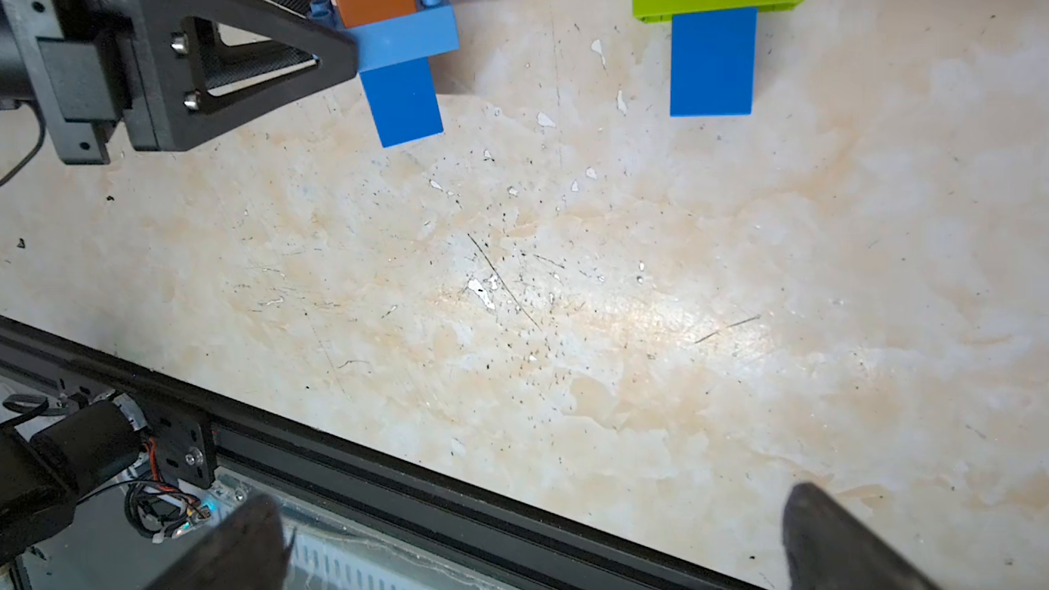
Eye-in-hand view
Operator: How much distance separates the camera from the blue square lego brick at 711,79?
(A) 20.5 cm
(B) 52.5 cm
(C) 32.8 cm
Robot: (A) 20.5 cm
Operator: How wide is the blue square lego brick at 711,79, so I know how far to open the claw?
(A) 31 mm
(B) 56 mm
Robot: (A) 31 mm
